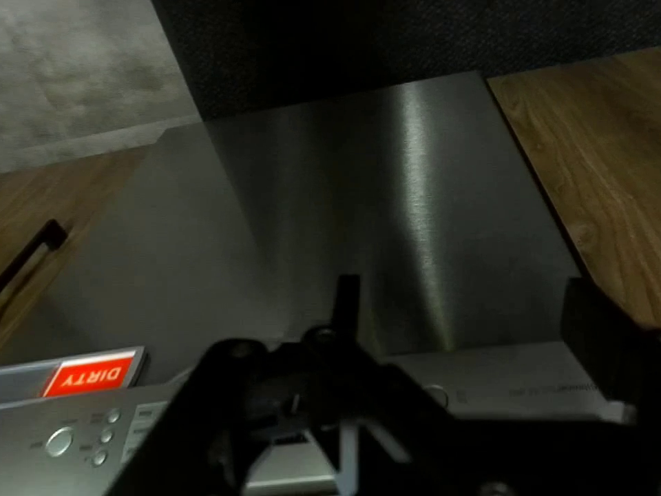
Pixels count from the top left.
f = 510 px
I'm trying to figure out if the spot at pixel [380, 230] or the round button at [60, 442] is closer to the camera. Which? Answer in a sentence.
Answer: Comparing how far the spot at pixel [380, 230] and the round button at [60, 442] are from the camera, the nearer is the round button at [60, 442].
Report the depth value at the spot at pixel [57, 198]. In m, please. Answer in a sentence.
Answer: The spot at pixel [57, 198] appears at a camera distance of 0.846m.
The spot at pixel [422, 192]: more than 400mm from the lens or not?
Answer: Yes
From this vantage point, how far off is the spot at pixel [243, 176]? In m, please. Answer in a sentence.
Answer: The estimated depth of the spot at pixel [243, 176] from the camera is 0.723m.
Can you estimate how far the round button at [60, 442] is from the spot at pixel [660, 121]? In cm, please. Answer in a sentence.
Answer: A string stretched from the spot at pixel [660, 121] to the round button at [60, 442] would measure 74.3cm.
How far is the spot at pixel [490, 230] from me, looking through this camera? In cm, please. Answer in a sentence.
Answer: The camera is separated from the spot at pixel [490, 230] by 50.7cm.
